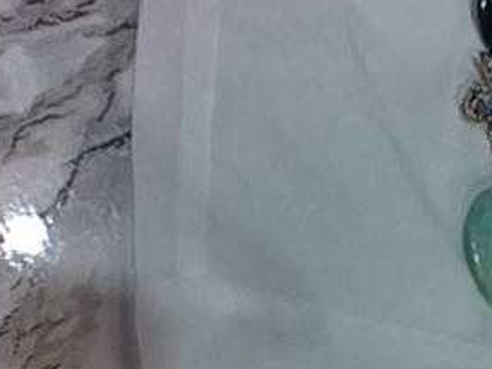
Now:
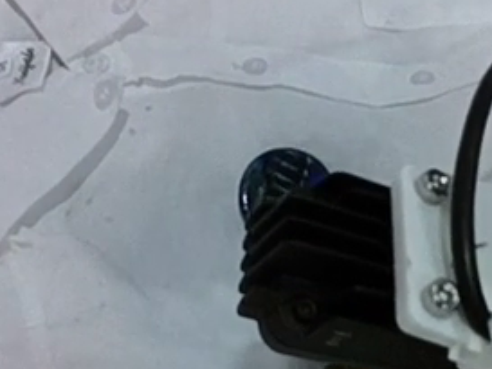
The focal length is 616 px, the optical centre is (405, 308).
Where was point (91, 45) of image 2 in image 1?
out of view
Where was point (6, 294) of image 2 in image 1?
[231, 111]
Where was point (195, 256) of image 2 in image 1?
[466, 157]
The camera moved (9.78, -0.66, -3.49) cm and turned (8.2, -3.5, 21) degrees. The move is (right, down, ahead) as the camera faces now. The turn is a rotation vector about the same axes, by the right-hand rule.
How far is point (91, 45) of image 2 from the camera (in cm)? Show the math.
Same point in image 1: out of view, so can't triangulate
Estimated depth ≈ 23.2 cm
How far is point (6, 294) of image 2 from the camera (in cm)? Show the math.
Same point in image 1: (231, 111)
Lens distortion: too large to triangulate
Estimated depth ≈ 19.2 cm
